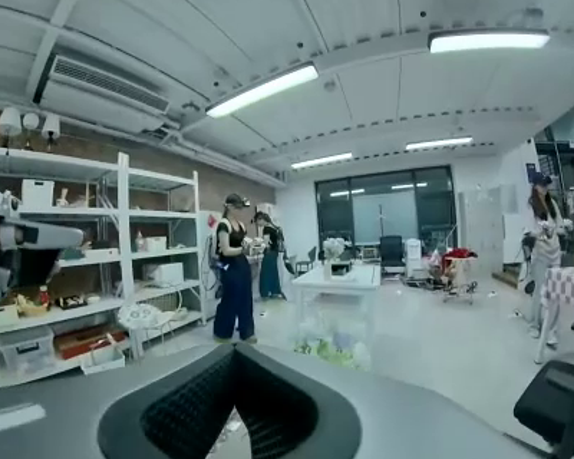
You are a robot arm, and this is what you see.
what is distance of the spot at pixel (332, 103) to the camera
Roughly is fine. Approx. 287 centimetres
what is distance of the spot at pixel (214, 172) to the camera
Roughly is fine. Approx. 385 centimetres
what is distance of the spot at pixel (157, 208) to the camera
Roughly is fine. Approx. 263 centimetres
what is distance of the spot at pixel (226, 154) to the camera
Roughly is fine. Approx. 424 centimetres
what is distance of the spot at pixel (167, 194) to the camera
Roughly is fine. Approx. 279 centimetres
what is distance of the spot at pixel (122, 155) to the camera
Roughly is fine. Approx. 165 centimetres
